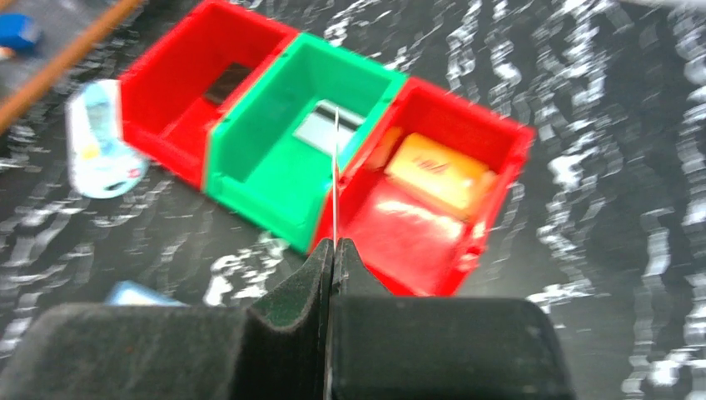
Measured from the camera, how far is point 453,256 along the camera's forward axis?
0.336 m

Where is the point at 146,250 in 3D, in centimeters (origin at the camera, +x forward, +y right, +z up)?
(35.7, -20.6, -4.6)

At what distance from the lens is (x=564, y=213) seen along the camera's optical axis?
352mm

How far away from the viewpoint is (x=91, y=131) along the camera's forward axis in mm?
416

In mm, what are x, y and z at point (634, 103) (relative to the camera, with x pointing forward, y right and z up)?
(399, 315, 112)

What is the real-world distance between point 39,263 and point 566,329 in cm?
50.2

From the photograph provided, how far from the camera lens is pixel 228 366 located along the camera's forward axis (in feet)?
0.103

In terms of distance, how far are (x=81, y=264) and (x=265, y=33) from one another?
11.70 inches

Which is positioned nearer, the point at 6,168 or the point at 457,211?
the point at 457,211

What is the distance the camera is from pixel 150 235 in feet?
1.192

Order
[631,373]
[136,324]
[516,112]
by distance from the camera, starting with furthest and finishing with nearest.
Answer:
[516,112] > [631,373] > [136,324]

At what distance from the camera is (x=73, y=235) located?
367mm

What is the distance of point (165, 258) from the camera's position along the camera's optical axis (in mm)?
352

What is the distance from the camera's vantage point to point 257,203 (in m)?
0.322

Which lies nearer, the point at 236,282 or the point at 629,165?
the point at 236,282

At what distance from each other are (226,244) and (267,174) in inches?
3.28

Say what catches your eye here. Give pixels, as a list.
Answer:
- tan credit card (335, 167)
- green bin (266, 196)

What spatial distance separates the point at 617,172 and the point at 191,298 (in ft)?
1.441
